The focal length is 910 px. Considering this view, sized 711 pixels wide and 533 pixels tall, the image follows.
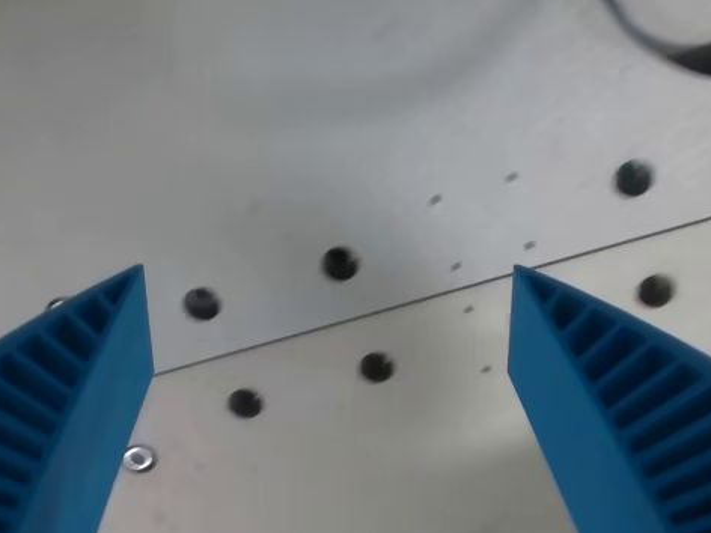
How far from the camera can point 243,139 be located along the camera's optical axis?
0.409 meters

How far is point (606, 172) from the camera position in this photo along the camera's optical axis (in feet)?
1.388

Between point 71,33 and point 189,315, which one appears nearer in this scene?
point 71,33

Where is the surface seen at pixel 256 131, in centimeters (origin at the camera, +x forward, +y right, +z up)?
(40.7, -4.4, 6.0)

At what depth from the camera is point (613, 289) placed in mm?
450

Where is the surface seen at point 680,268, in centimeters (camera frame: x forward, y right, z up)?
(44.7, 15.7, -0.1)

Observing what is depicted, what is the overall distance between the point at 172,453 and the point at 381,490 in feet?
0.376

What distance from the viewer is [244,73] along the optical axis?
396mm

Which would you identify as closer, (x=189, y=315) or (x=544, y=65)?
(x=544, y=65)

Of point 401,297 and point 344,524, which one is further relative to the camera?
point 344,524

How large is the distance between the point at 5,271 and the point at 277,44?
0.558ft

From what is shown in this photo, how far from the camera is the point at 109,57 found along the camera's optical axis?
39.0 centimetres

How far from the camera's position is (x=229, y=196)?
42.0 centimetres

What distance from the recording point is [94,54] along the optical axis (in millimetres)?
389

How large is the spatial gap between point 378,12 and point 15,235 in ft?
0.642

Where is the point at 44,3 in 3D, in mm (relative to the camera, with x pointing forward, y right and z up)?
(379, -129, 109)

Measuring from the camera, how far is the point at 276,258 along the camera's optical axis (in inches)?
17.10

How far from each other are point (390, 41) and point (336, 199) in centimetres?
7.6

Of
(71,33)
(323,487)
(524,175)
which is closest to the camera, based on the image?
(71,33)

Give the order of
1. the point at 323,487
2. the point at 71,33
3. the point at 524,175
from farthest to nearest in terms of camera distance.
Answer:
the point at 323,487
the point at 524,175
the point at 71,33

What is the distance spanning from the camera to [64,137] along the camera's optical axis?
0.405m

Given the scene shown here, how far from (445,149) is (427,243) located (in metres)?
0.047

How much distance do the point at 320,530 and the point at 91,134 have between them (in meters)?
0.249
